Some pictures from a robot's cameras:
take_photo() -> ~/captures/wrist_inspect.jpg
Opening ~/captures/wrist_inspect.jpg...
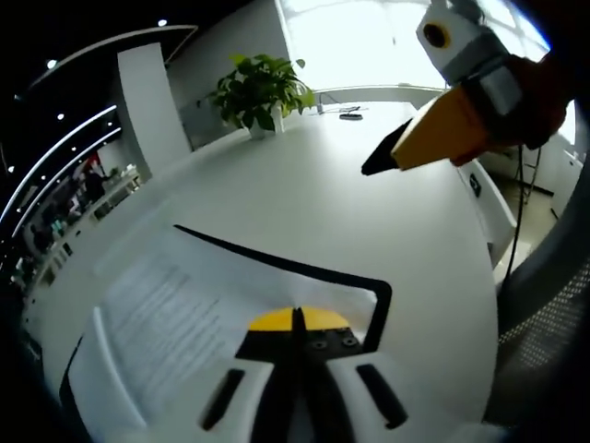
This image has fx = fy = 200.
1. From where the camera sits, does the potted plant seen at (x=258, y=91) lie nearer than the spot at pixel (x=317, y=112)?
yes
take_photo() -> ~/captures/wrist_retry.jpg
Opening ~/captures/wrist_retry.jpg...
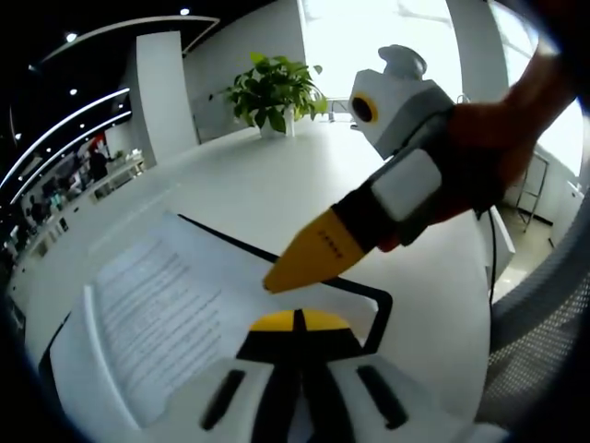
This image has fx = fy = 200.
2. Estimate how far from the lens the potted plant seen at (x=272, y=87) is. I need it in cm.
50.4
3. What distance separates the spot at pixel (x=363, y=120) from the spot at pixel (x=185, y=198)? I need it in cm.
34.0
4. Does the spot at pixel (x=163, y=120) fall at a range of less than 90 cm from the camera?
no
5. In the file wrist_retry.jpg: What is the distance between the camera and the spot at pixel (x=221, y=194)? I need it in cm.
31.2
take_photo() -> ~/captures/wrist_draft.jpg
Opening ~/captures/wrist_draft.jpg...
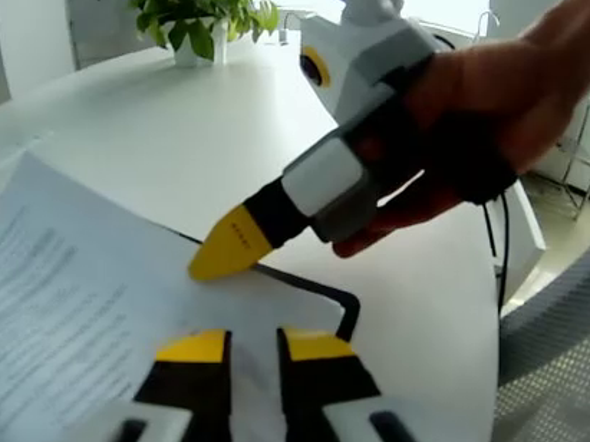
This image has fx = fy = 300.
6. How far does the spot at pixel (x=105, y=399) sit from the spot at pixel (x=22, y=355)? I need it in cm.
6.1
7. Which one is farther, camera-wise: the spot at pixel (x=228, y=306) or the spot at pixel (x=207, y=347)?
spot at pixel (x=228, y=306)
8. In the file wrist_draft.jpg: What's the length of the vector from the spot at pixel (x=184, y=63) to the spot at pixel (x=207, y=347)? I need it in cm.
73.9
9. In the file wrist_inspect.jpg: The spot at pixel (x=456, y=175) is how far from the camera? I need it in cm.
21.8
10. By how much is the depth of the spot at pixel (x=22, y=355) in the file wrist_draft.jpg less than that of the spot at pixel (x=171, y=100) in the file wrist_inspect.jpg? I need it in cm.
183.2
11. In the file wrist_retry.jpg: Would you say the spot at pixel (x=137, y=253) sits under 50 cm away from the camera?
yes
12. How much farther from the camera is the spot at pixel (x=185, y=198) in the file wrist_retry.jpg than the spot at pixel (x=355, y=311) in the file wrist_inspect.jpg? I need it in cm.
22.2
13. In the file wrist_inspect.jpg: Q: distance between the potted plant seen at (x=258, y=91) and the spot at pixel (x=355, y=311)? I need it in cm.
62.1
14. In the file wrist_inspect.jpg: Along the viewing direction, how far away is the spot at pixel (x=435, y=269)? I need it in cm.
12.3
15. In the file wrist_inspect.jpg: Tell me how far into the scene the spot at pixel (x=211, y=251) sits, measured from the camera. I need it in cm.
19.3
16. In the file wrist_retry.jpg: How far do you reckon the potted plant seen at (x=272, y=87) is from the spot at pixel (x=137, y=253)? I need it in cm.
57.8
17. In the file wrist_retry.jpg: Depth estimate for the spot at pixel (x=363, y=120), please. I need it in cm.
13.2
